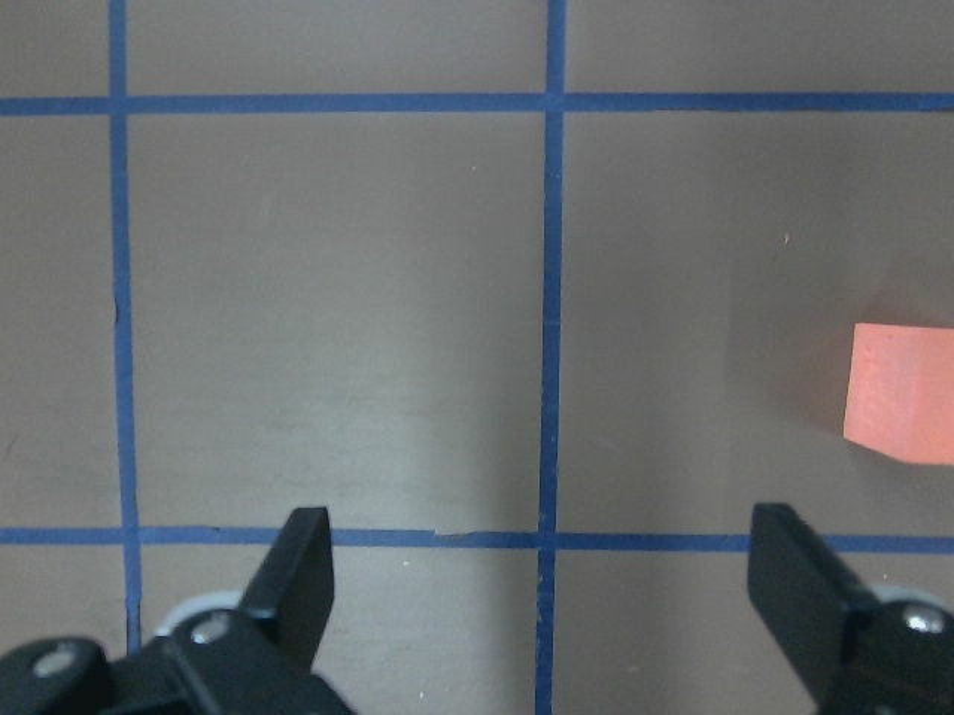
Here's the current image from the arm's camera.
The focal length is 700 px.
Q1. How far do the fingertips need to slide left or right to match up with the orange block? Report lengths in cm. Number only. Count left as positive.
A1. -18.2

Q2. What is the depth gap between the gripper fingertips and the orange block, along the approach direction only? Report lengths in cm. Number only.
A2. 17.9

